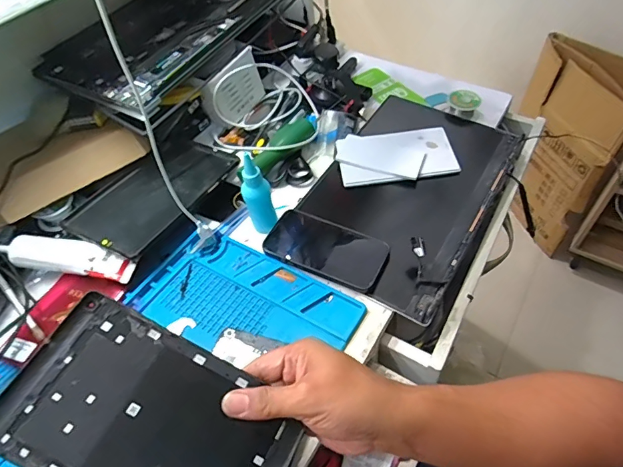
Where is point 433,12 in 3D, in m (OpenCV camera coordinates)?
(0.438, -0.792, 1.529)

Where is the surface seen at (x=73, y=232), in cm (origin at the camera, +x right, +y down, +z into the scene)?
(-28.5, -0.1, 55.2)

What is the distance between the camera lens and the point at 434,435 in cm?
33.5

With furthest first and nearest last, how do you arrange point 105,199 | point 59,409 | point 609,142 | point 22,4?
point 609,142, point 105,199, point 22,4, point 59,409

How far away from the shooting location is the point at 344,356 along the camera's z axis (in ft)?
1.180

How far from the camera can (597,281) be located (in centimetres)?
126.9

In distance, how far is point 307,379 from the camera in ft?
1.090

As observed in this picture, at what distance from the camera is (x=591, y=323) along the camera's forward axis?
1.199m

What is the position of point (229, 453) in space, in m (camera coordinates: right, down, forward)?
(-0.062, 0.170, 0.343)

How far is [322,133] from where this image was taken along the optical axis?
0.672 meters

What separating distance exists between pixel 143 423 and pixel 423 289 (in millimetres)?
313

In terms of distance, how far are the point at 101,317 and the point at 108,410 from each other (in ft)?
0.236

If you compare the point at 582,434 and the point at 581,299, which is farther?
the point at 581,299

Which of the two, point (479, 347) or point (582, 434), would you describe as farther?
point (479, 347)

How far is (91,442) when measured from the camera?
331 millimetres

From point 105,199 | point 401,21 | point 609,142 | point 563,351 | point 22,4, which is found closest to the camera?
point 22,4

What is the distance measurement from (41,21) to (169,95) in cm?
19.8

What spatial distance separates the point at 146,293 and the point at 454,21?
148.4 cm

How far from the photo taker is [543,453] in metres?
0.342

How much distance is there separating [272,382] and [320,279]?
175mm

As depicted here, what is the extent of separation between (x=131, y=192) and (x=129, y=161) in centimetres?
5.3

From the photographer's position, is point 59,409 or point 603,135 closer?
point 59,409

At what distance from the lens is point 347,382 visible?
0.334 m
